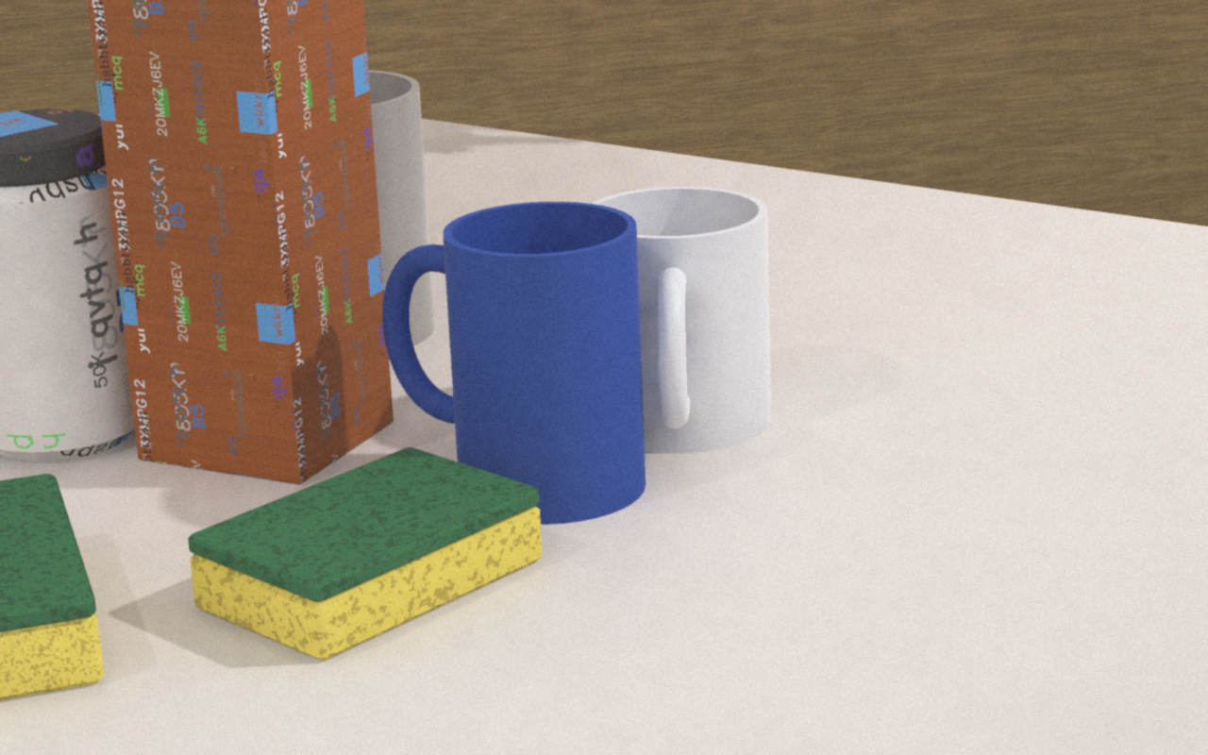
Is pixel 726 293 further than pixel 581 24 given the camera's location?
No

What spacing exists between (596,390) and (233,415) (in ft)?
0.477

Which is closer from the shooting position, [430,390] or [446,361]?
[430,390]

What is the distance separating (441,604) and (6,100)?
2.735 metres

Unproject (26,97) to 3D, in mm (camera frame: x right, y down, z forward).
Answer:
(-793, -384, 3389)

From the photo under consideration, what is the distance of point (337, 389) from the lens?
91.9 cm

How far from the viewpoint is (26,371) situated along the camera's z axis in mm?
918

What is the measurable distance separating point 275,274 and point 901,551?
0.242 metres

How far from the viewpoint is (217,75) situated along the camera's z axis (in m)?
0.860

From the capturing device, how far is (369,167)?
36.28 inches

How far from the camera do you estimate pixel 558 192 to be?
126.5 centimetres

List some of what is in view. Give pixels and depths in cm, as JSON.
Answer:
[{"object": "mug", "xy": [701, 315], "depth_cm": 90.2}]

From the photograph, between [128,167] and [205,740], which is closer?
[205,740]

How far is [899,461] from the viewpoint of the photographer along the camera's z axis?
2.963 feet

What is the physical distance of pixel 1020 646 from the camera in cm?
75.7

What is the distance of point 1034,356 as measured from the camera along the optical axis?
1004mm

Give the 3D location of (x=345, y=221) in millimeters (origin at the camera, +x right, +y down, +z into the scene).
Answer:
(-95, -58, 910)

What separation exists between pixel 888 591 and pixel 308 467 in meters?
0.231
